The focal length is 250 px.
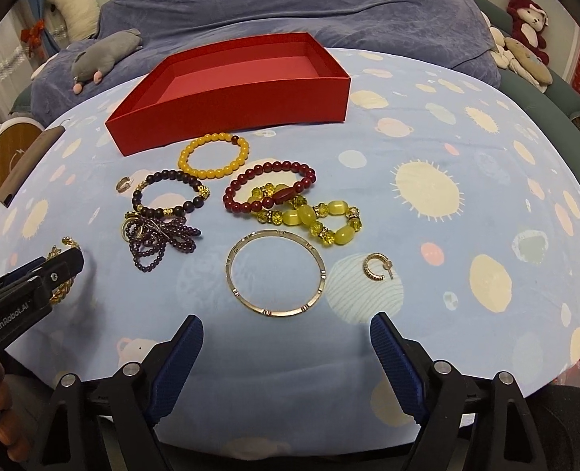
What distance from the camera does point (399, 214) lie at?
0.557 ft

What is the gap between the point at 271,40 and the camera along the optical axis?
315 mm

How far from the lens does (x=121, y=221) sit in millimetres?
176

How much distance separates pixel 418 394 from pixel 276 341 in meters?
0.084

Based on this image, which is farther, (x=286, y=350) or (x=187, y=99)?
(x=187, y=99)

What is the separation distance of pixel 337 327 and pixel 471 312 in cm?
9.5

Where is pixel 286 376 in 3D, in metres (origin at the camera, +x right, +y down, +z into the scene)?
(-0.002, 0.074, 0.116)

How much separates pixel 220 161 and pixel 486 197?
0.249 meters

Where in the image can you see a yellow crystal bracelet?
[306,214]

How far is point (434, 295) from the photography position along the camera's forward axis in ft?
0.445

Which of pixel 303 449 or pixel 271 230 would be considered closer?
pixel 303 449

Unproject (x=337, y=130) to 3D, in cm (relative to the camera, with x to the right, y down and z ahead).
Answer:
(4.6, -10.2, 22.4)

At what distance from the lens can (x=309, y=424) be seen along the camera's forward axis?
0.332ft

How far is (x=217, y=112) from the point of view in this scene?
8.07 inches

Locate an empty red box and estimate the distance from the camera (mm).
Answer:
(226, 101), 198 mm

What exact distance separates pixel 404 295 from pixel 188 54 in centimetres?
44.2

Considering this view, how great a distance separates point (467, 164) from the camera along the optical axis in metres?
0.202

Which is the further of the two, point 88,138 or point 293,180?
point 88,138

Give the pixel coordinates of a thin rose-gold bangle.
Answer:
[276,312]

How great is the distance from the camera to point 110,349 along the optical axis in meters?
0.120
